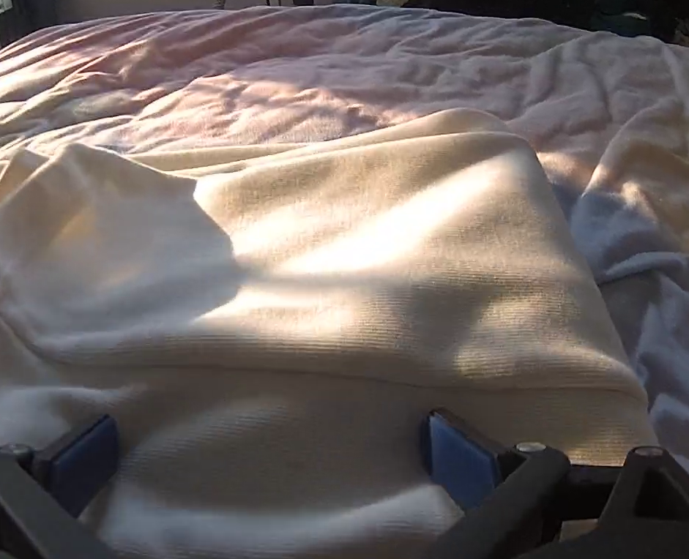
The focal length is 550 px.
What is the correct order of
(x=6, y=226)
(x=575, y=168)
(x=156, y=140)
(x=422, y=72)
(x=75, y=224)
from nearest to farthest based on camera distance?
1. (x=6, y=226)
2. (x=75, y=224)
3. (x=575, y=168)
4. (x=156, y=140)
5. (x=422, y=72)

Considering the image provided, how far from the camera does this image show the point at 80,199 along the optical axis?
0.233m

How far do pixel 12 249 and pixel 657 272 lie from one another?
315 mm

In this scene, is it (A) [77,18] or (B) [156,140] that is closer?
(B) [156,140]

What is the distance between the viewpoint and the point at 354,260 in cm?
20.9

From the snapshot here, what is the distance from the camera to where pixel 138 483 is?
141 mm

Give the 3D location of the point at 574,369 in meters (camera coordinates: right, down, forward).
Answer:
(0.077, 0.029, 0.168)

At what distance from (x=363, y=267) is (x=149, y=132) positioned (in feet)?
0.940

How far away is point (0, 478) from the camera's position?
7.1cm

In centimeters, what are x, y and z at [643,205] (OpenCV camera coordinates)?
(19.7, -4.9, 31.6)

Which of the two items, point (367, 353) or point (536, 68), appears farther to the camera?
point (536, 68)

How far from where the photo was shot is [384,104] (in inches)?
17.13

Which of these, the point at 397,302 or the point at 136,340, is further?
the point at 397,302

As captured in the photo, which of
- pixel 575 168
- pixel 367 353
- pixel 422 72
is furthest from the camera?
pixel 422 72

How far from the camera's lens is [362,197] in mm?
258

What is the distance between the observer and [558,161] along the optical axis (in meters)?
0.355

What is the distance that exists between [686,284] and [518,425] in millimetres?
170

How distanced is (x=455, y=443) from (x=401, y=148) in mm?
193

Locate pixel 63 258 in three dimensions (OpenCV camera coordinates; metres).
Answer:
(-0.117, -0.009, 0.206)

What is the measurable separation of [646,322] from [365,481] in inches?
7.00

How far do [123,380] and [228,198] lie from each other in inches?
5.40

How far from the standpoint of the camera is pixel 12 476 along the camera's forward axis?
0.072 metres

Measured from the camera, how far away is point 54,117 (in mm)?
436
